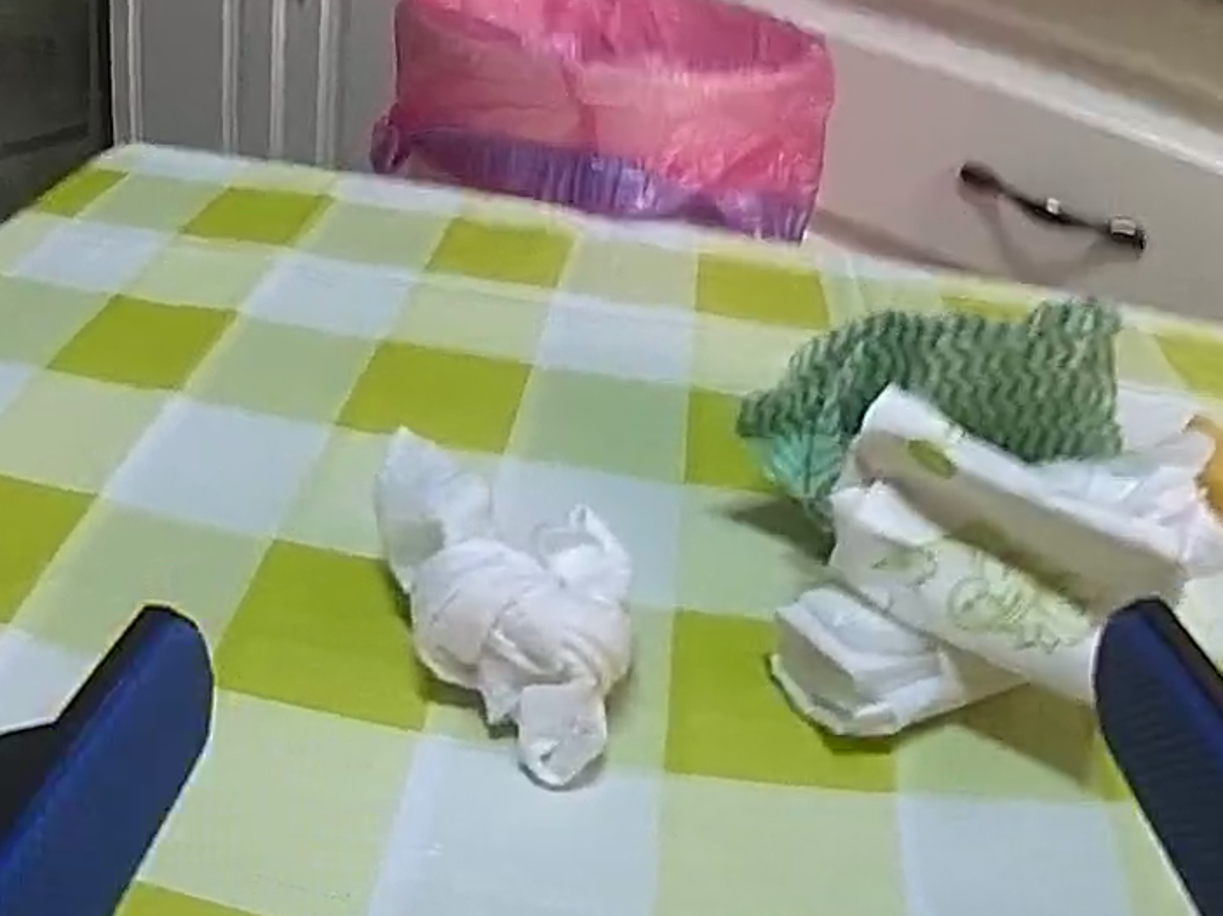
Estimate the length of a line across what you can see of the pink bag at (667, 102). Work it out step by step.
True span ≈ 22.5 cm
Edge pixels: (395, 51), (825, 132)
Span in pixels = √((825 - 395)² + (132 - 51)²) = 438 px
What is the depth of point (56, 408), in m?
0.313
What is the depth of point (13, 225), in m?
0.415
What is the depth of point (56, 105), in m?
1.360
